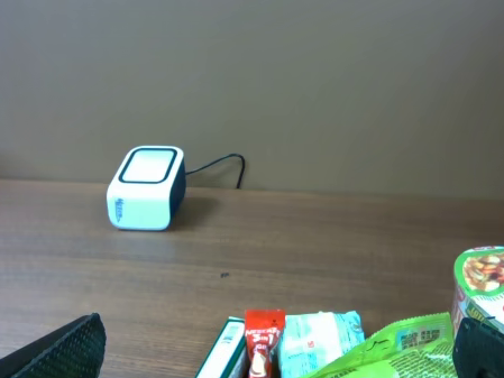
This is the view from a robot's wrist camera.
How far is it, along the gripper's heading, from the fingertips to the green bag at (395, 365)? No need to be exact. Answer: about 10 cm
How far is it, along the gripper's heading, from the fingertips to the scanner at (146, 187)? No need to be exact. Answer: about 39 cm
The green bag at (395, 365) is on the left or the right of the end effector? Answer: right
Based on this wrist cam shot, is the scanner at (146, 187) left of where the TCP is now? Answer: yes
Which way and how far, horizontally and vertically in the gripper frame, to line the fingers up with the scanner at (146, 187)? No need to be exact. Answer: left: 18 cm, down: 12 cm
